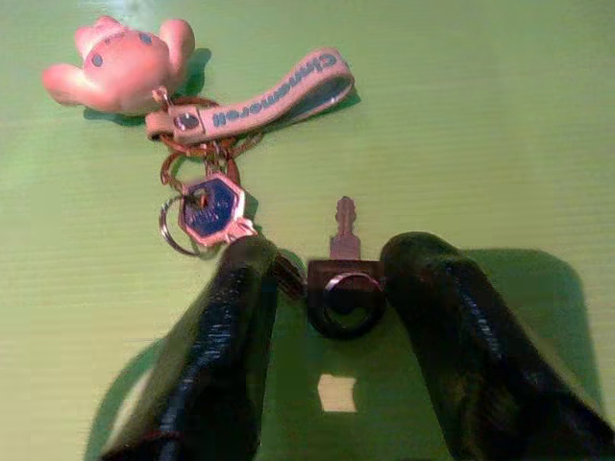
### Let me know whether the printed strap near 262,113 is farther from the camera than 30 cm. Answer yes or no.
No.

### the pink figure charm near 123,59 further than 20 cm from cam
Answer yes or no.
No.

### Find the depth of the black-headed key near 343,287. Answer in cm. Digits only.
10.6

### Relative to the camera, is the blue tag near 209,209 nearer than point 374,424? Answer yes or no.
No.

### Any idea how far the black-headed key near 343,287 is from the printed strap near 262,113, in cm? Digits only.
6.6

